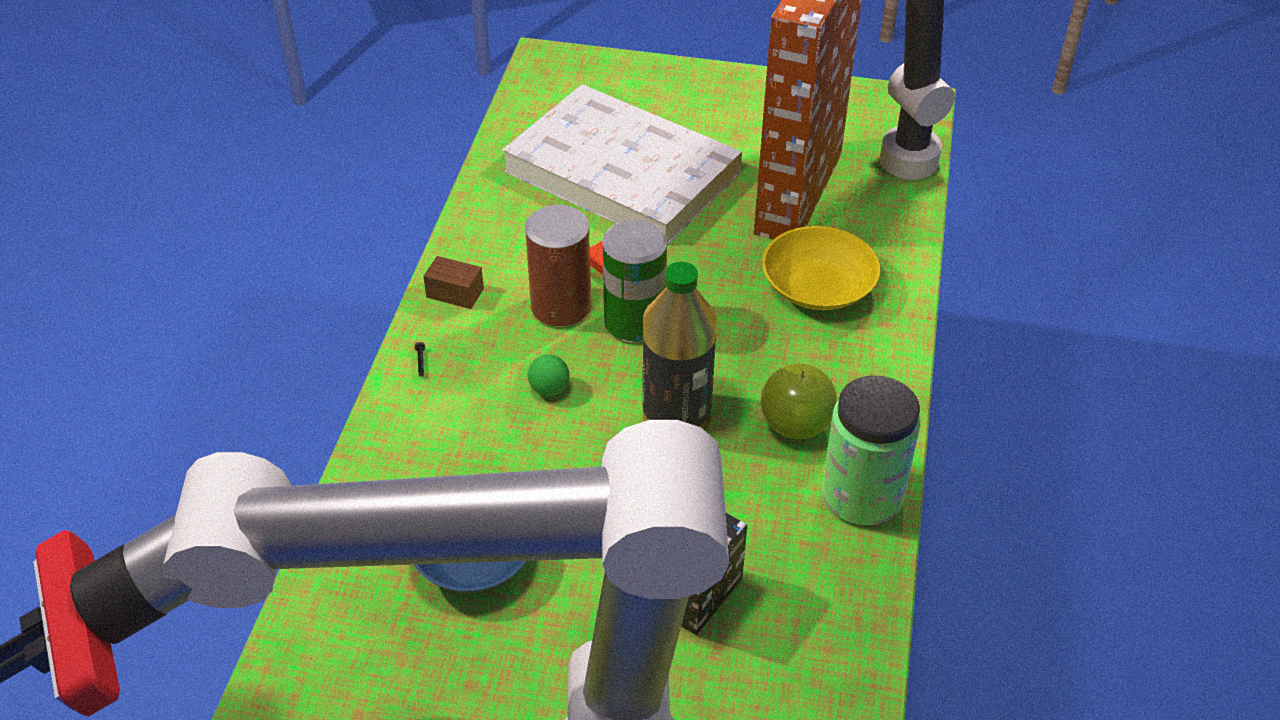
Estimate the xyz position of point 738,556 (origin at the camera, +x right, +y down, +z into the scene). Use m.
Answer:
(0.088, 0.175, 1.274)

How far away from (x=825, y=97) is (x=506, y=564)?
2.014ft

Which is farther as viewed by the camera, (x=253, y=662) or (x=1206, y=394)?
(x=1206, y=394)

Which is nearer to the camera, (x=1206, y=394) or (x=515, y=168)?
(x=515, y=168)

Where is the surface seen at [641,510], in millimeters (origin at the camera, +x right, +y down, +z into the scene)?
(1, 93, 888)

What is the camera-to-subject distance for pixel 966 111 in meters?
2.89

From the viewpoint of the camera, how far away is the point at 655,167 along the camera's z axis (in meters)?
1.67

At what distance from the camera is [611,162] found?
5.509 ft

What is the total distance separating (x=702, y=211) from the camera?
167.1 cm

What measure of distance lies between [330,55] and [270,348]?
2.818 feet

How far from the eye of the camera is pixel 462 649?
1262 millimetres

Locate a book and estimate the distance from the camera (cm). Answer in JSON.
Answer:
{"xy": [622, 161], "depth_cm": 168.1}

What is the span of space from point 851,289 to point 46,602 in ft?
2.90

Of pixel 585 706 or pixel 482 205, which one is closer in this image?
pixel 585 706

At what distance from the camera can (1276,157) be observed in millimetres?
2792

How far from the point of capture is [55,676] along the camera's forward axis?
3.349ft

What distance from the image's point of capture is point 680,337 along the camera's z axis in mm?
1326

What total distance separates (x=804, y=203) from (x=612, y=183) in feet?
0.73
